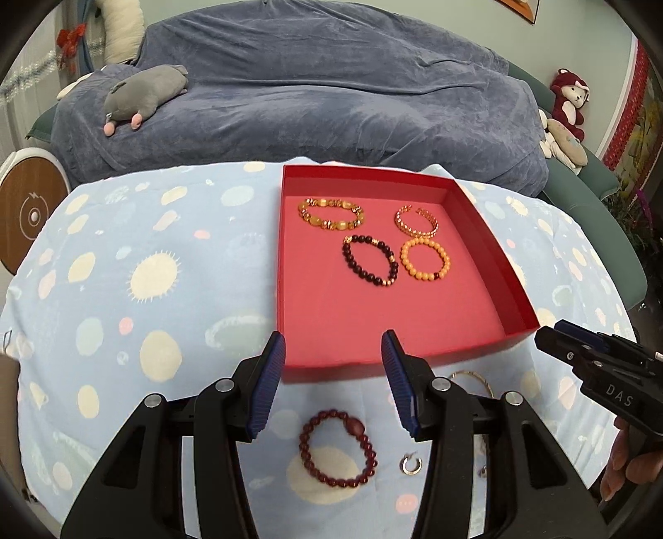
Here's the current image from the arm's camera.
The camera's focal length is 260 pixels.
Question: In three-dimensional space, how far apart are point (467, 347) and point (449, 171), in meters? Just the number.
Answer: 0.871

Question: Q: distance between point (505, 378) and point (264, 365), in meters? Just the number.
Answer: 0.244

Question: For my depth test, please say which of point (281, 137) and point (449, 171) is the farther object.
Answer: point (449, 171)

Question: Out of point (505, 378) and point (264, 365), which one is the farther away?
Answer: point (505, 378)

